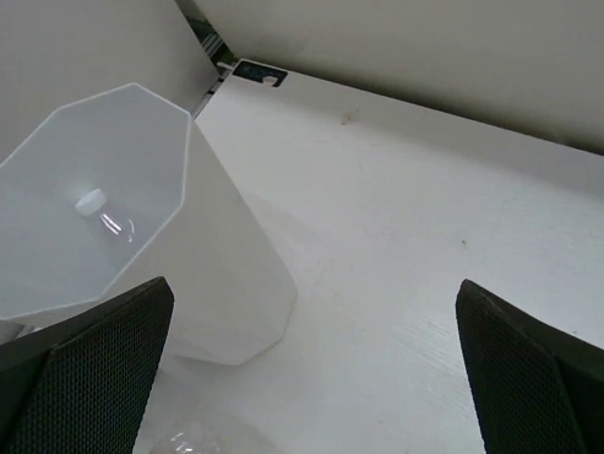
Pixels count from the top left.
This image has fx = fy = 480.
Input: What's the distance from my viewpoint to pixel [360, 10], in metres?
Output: 0.583
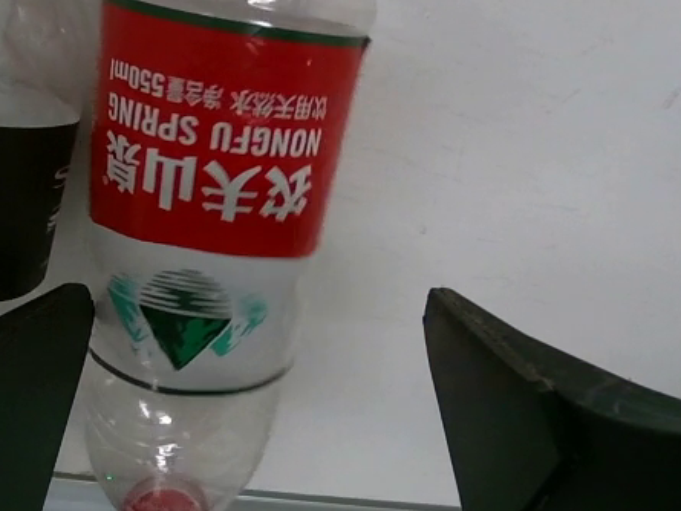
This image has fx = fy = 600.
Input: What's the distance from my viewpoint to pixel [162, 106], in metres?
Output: 0.118
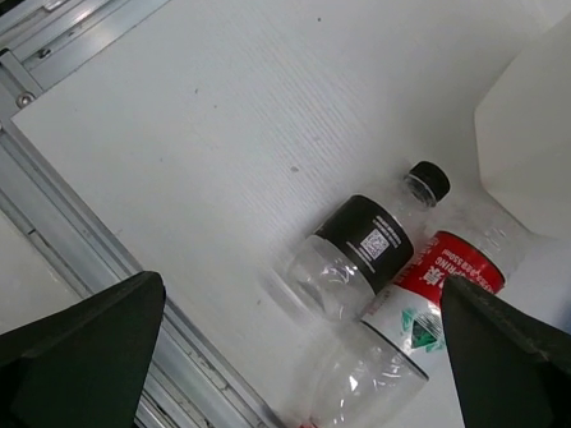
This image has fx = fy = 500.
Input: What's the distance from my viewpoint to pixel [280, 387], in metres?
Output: 0.376
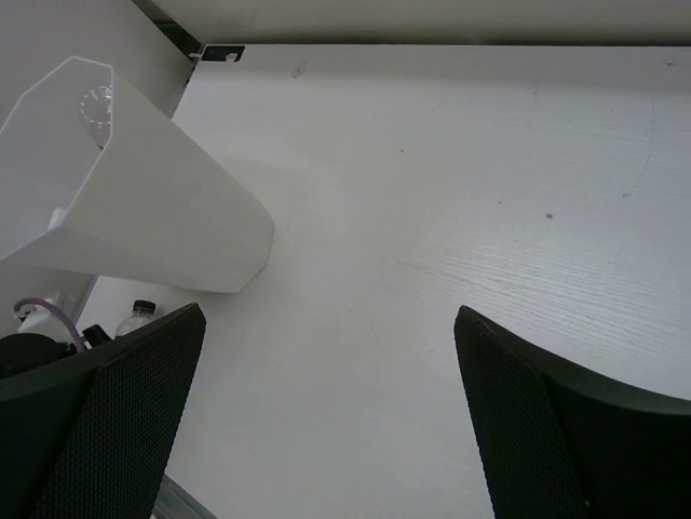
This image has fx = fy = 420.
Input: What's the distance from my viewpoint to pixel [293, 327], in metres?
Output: 0.566
